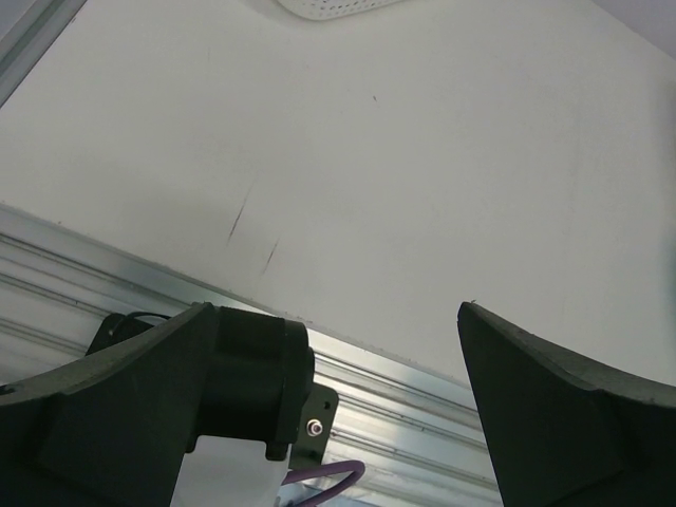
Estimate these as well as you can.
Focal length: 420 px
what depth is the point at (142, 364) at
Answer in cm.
approximately 9.3 cm

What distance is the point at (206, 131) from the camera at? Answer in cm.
approximately 39.5 cm

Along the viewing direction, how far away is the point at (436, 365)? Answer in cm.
approximately 41.5 cm

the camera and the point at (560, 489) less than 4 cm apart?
no

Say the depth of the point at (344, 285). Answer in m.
approximately 0.403 m

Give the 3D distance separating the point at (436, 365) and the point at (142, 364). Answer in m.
approximately 0.361 m

